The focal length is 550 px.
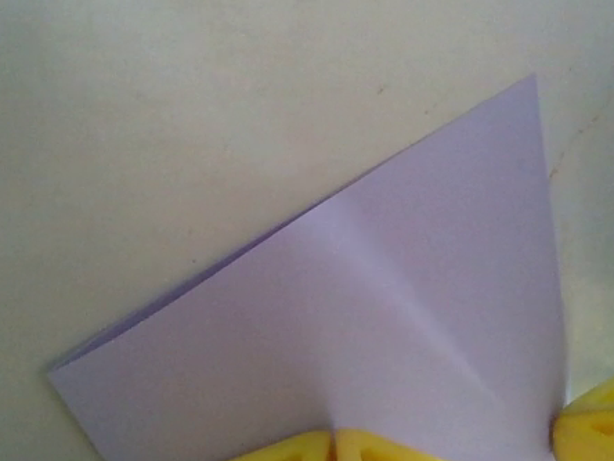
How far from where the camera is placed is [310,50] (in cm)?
7.5

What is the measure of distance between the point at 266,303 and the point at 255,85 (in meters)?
0.030

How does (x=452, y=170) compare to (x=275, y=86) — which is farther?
(x=452, y=170)

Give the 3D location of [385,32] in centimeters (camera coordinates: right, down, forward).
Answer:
(1.2, -3.0, 8.2)

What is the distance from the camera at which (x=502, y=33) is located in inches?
3.85

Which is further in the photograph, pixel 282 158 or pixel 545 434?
pixel 545 434

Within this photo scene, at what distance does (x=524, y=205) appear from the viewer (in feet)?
0.369

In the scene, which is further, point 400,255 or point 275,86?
point 400,255

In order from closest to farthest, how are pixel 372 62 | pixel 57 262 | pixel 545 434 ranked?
1. pixel 57 262
2. pixel 372 62
3. pixel 545 434

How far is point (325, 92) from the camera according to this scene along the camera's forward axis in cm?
7.8

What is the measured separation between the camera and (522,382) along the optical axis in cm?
12.6

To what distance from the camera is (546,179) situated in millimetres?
115

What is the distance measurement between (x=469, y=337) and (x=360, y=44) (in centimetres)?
6.3

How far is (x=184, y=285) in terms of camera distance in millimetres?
71

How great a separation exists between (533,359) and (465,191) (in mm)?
52

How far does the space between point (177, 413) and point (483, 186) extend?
68mm

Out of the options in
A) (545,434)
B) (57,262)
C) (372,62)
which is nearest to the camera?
(57,262)

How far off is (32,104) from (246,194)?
2.8 cm

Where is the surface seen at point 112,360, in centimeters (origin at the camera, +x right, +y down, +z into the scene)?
(-2.4, 1.6, 6.7)

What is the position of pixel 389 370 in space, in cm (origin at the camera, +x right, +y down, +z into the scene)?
(1.5, 2.5, 9.7)

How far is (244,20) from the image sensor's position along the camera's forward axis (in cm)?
6.9

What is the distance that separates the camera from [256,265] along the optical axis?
0.252 ft

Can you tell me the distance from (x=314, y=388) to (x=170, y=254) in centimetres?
3.5
